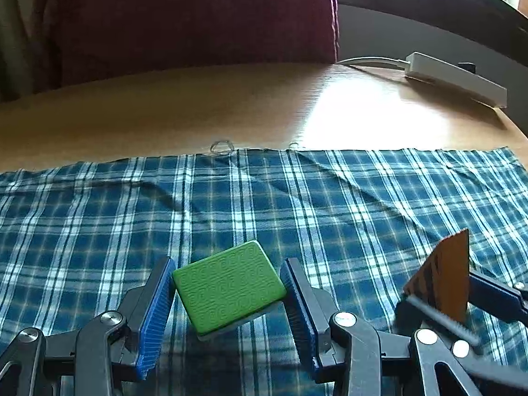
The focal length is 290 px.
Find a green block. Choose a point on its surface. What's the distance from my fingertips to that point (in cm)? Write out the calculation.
Where the fingertips would meet: at (226, 262), depth ~ 13.1 cm
Green block: at (228, 287), depth ~ 9.7 cm
Ahead = object depth - fingertip depth = 9.7 - 13.1 = -3.4 cm
Right of the fingertips ~ 0.1 cm
Down from the fingertips ~ 0.0 cm
Total distance = sqrt(ahead**2 + right**2 + down**2) = sqrt((-3.4)**2 + 0.1**2 + 0.0**2) = 3.4 cm
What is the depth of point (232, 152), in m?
0.193
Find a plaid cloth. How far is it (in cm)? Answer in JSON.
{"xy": [272, 199], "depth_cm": 16.4}
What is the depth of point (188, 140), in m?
0.206
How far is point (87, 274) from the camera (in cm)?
13.1
